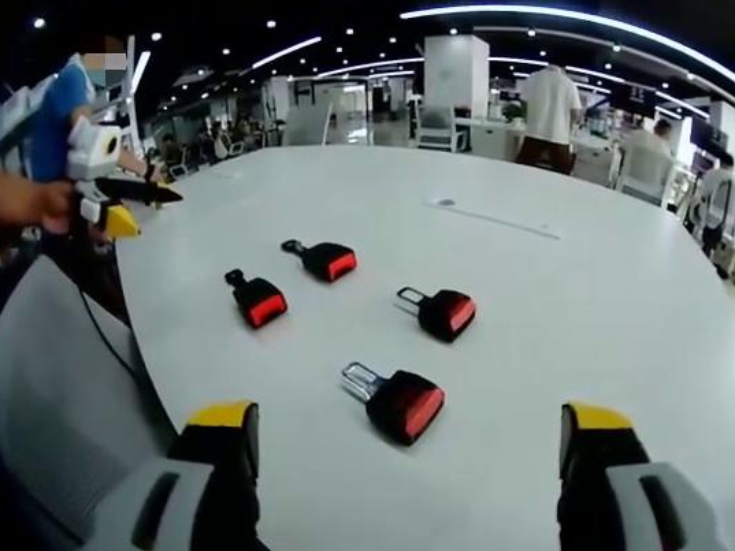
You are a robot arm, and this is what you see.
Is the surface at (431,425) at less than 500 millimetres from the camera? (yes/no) yes
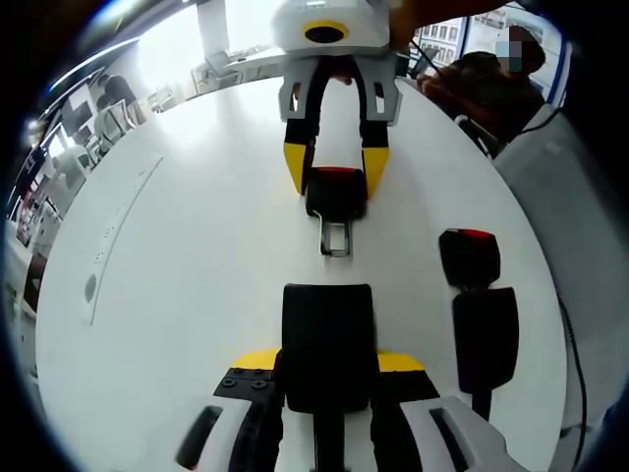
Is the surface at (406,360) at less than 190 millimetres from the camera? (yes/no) yes
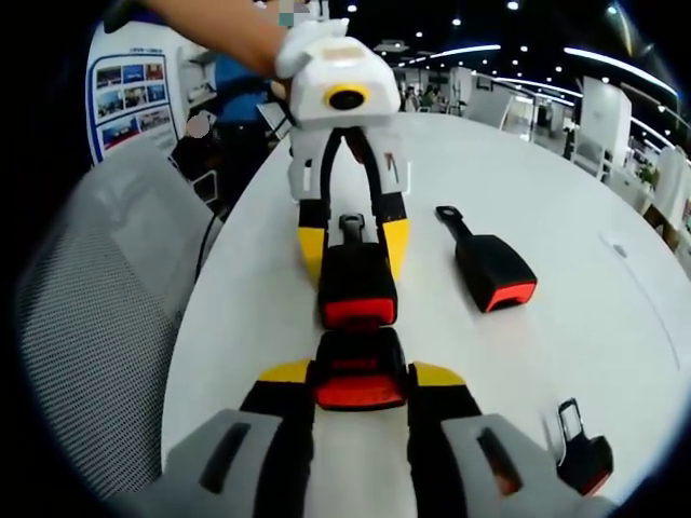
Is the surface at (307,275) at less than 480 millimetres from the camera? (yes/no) yes
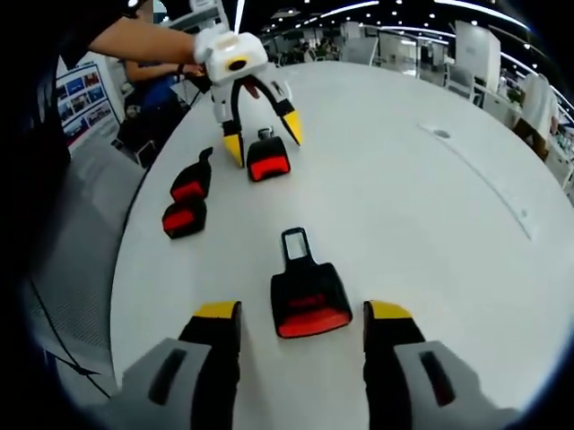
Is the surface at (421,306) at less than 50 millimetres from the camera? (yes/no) no
